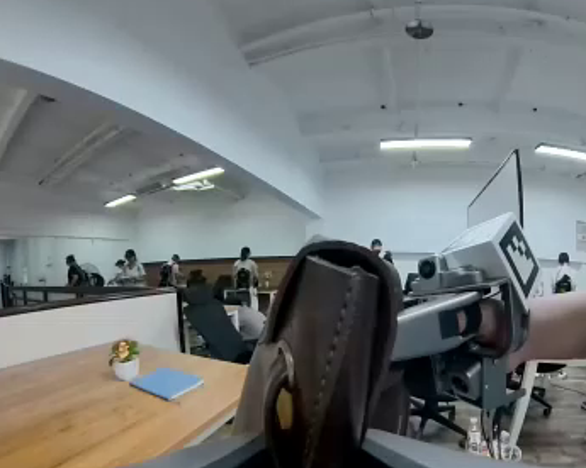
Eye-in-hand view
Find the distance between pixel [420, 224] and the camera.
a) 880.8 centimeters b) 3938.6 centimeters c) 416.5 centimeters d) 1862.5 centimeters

c

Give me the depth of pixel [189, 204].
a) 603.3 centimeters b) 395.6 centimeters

a

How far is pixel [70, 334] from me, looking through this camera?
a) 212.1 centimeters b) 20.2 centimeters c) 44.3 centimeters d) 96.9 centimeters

d

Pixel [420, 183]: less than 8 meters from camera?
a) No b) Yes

b

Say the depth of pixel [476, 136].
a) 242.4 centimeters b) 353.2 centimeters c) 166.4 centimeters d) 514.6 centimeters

b

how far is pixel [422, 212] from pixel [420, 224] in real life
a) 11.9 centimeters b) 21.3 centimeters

b

